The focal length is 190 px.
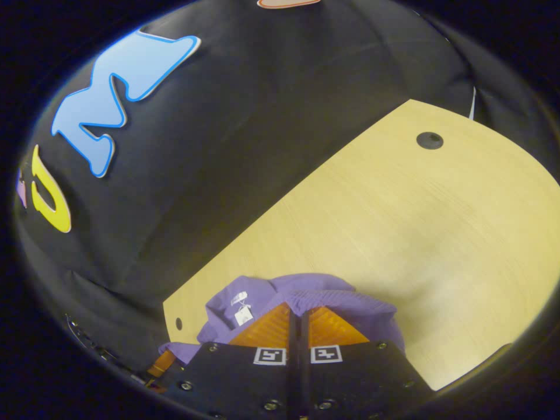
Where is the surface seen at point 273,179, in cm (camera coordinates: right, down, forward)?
(-1.4, -7.5, 40.3)

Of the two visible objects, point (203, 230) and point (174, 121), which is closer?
point (174, 121)

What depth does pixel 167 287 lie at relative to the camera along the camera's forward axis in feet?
1.826

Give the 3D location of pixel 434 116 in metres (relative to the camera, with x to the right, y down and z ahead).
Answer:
(0.353, -0.257, 0.274)

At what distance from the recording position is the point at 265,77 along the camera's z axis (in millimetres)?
253

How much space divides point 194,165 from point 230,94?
0.161 metres

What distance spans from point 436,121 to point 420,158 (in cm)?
15.4

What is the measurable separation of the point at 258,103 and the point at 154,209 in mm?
326

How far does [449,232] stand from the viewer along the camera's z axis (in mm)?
174

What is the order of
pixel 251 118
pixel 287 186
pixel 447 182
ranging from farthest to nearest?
pixel 287 186, pixel 251 118, pixel 447 182

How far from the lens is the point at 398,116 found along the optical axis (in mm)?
339

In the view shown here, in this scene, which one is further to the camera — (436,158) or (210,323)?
(210,323)

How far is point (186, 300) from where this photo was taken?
0.465 metres

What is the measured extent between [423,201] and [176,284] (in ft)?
2.453

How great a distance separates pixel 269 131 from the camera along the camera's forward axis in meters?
0.330

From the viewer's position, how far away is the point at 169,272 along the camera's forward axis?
0.509m

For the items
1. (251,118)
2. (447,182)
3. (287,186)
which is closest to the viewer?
(447,182)

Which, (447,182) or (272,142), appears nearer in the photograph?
(447,182)

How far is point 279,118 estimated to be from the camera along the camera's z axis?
31.6 centimetres

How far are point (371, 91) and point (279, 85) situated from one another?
0.724 feet

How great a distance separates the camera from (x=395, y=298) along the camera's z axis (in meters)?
0.180

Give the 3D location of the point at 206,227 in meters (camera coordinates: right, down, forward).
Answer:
(-0.180, 0.046, 0.430)

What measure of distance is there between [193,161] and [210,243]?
0.252 m
